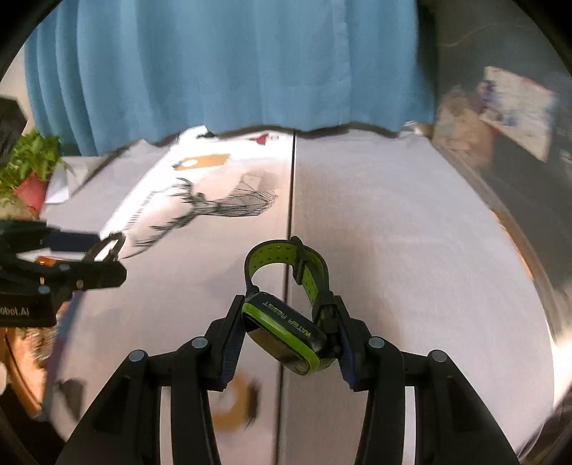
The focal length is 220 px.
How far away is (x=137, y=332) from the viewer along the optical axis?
167 mm

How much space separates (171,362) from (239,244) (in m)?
0.179

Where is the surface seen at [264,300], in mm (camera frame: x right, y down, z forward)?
(-10, 25, 92)

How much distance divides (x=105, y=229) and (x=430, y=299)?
0.463m

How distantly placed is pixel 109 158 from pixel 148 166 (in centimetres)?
28.8

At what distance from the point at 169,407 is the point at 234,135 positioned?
546mm

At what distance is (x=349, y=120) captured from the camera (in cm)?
42.0

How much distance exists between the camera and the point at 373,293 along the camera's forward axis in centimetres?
18.8

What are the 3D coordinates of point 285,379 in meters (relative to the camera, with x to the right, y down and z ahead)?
(-0.002, 0.103, 0.143)

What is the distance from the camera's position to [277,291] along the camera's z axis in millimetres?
197

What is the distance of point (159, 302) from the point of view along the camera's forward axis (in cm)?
19.1

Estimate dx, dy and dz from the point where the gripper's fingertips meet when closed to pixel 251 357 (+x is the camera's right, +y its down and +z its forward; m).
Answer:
(-0.030, 0.055, 0.027)

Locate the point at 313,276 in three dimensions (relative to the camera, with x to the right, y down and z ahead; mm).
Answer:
(14, 18, 114)

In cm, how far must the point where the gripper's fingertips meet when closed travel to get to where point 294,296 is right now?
6.6

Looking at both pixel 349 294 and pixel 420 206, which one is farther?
pixel 420 206

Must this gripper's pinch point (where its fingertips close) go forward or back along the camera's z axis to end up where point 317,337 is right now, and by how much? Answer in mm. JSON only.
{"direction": "back", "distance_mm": 46}

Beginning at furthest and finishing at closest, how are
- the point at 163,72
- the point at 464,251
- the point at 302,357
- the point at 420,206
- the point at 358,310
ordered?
the point at 163,72 → the point at 420,206 → the point at 464,251 → the point at 358,310 → the point at 302,357

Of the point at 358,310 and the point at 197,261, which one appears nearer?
the point at 358,310

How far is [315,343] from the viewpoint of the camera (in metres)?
0.081

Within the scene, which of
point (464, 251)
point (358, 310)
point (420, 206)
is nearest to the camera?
point (358, 310)

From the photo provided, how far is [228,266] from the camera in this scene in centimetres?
21.9

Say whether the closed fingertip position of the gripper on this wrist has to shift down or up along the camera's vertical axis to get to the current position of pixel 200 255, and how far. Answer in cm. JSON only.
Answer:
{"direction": "up", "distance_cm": 2.2}

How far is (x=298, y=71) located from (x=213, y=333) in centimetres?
44.7

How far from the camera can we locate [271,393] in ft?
0.445

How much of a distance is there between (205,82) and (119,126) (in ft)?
1.151

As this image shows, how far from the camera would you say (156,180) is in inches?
14.46

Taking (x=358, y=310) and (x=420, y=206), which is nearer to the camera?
(x=358, y=310)
